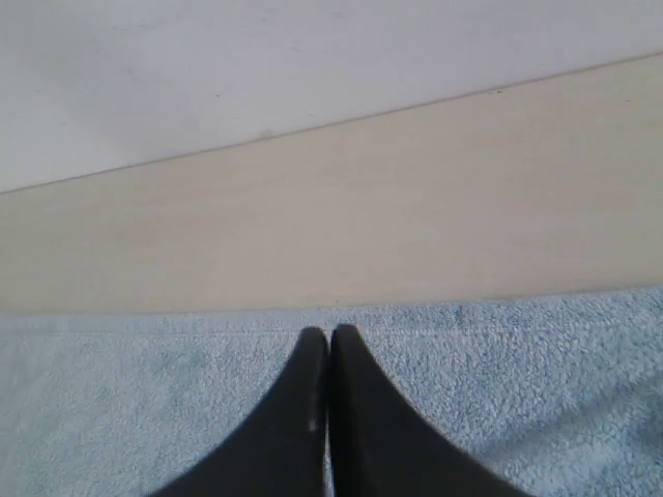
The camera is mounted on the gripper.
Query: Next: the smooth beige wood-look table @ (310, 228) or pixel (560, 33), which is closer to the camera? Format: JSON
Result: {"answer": "pixel (560, 33)"}
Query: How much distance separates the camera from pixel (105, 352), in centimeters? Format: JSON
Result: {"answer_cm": 45.8}
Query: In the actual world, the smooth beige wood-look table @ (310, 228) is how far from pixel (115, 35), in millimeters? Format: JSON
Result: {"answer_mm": 211}
